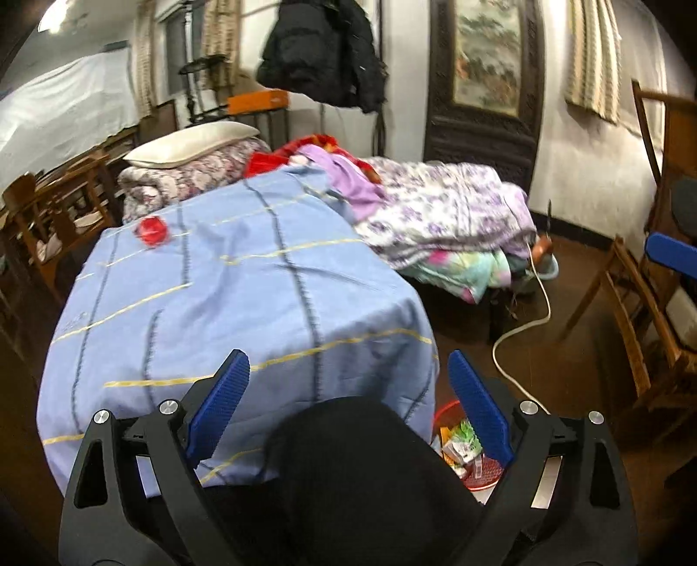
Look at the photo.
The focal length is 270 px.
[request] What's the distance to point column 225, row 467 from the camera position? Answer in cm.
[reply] About 22.1 cm
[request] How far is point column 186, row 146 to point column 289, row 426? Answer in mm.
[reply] About 1241 mm
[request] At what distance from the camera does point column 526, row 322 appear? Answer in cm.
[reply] About 85.6 cm
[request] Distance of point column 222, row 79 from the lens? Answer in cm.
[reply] About 142.5 cm
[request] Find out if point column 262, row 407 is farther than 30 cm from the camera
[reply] No
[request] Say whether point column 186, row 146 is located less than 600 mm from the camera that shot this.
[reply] No
